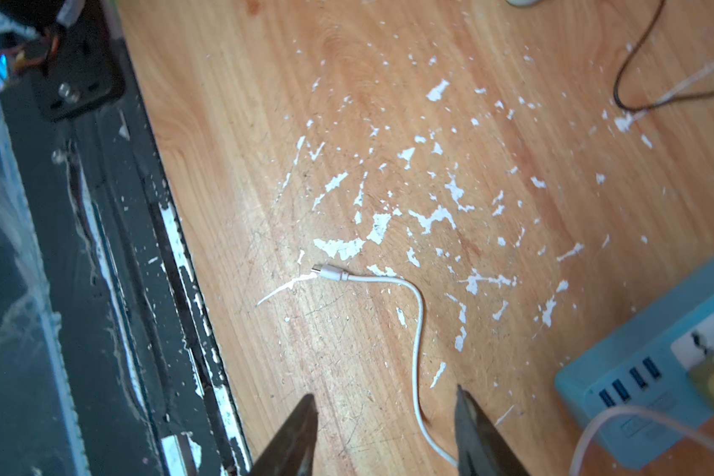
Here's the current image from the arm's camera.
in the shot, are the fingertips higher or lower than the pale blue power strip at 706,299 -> The fingertips are lower in the shot.
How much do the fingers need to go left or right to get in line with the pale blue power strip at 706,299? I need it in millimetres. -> It comes to 188 millimetres to the right.
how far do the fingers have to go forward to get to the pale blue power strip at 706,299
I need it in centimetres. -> Close to 7.6 centimetres.
